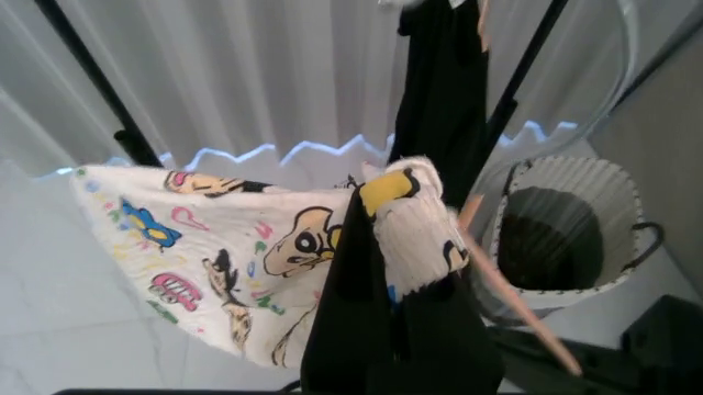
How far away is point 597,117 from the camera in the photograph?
1.53m

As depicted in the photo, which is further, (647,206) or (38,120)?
(647,206)

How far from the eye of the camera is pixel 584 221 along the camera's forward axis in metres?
1.13

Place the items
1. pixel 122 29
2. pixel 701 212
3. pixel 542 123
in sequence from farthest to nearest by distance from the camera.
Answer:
1. pixel 542 123
2. pixel 701 212
3. pixel 122 29

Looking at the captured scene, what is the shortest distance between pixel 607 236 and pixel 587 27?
0.69 metres

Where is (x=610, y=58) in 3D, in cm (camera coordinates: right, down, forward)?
(94.8, -50.9, 128.4)

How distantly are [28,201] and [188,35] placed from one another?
92.5cm

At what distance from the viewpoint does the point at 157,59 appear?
1.12 meters

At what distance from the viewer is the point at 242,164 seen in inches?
58.31

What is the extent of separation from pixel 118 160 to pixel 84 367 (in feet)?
2.46

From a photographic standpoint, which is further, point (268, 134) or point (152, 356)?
point (268, 134)

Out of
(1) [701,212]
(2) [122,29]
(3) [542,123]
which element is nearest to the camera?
(2) [122,29]

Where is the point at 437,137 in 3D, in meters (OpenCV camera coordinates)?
(0.171, -0.118, 0.687)

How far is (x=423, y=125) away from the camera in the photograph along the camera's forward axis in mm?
680

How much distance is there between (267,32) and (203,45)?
0.667 feet

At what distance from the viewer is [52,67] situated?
41.67 inches

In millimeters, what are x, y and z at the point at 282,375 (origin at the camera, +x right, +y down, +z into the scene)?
(-199, 538, 1085)

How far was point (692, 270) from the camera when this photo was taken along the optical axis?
50.03 inches

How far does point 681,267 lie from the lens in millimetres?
1305

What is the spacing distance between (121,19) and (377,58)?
75.3 centimetres

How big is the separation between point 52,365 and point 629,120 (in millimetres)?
2247

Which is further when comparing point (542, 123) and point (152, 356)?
point (542, 123)

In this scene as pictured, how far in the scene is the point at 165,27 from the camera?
1.03 meters
